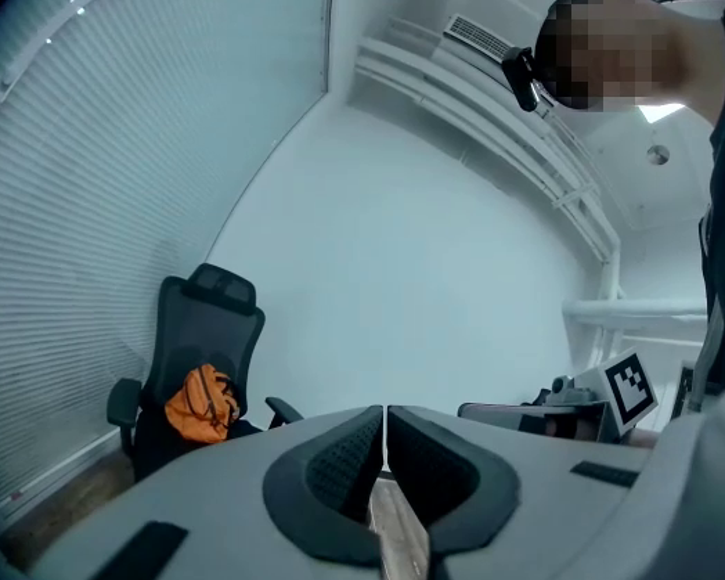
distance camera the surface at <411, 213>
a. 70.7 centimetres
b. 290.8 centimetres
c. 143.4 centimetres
c.

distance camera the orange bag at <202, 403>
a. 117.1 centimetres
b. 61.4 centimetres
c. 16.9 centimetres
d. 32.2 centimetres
b.

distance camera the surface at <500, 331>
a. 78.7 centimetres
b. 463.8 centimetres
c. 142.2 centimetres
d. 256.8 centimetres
c.

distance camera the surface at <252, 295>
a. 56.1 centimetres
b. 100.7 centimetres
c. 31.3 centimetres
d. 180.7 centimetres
b.

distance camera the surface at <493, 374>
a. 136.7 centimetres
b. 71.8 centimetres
a.

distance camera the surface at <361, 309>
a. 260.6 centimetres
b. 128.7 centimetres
b.

